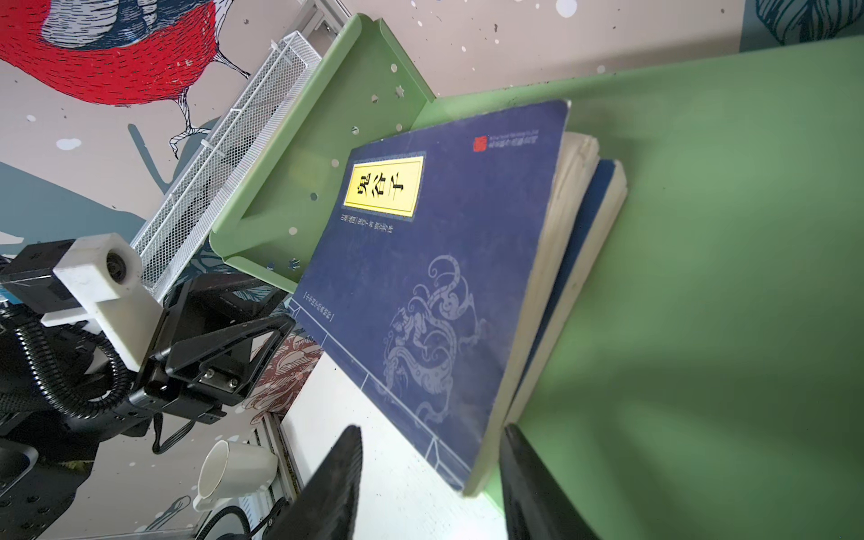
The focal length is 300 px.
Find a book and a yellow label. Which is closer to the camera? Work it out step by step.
Book: pixel (421, 297), depth ≈ 14.1 cm
Yellow label: pixel (385, 182), depth ≈ 18.8 cm
Comparison: 14.1 < 18.8
Closer to the camera: book
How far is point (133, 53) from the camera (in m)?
0.44
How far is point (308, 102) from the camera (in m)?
0.21
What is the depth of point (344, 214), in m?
0.23
